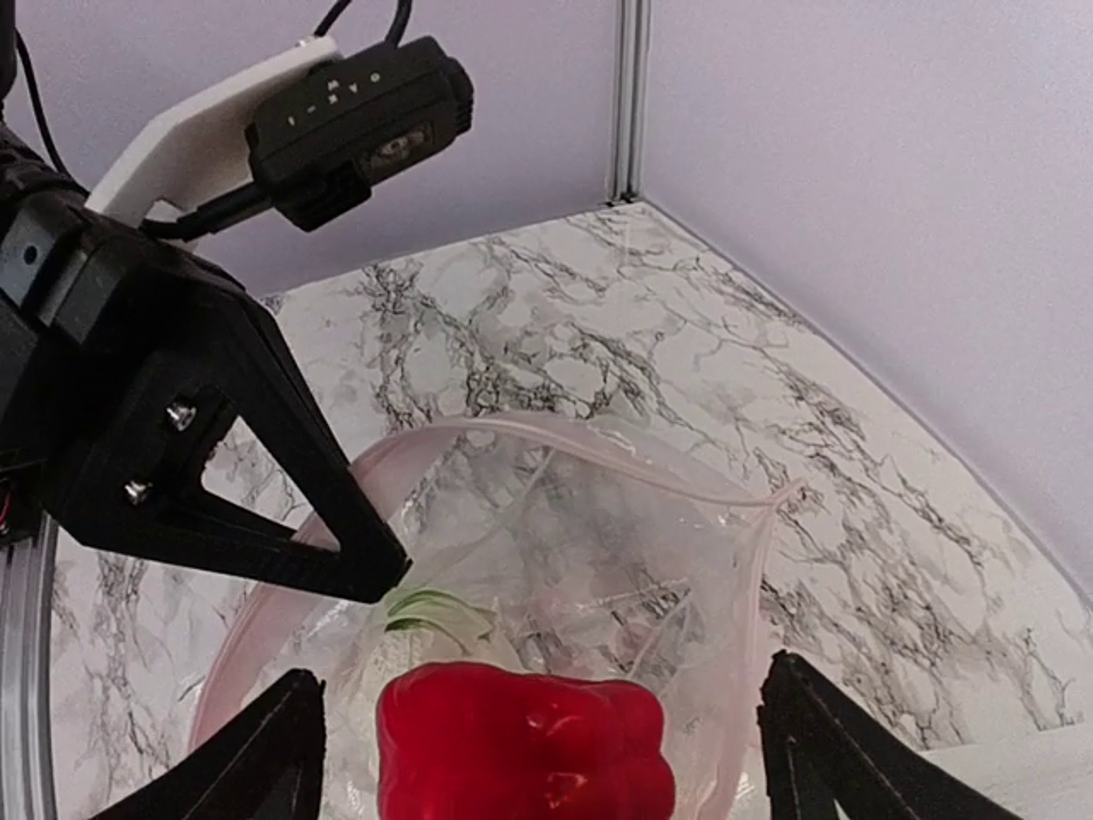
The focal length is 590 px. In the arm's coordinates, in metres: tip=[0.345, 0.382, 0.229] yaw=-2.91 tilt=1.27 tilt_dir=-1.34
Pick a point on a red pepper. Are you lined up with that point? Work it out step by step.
Red pepper: pixel (484, 742)
Spot straight below the gripper: (537, 750)
Error right in the picture: about -0.012 m
Error up in the picture: about 0.002 m
Picture right, in the arm's axes = (cos(yaw), sin(yaw)) = (cos(-2.91), sin(-2.91)) = (-0.973, -0.230)
Picture up, in the arm's axes = (-sin(yaw), cos(yaw)) = (0.230, -0.973)
Move = error right * picture right + error up * picture up = -0.012 * (-0.973, -0.230) + 0.002 * (0.230, -0.973) = (0.012, 0.001) m
New position = tip + move = (0.345, 0.382) + (0.012, 0.001) = (0.357, 0.383) m
Distance to move = sqrt(0.012^2 + 0.001^2) = 0.012 m
Lined up (within 0.02 m)? 0.012 < 0.02, so yes
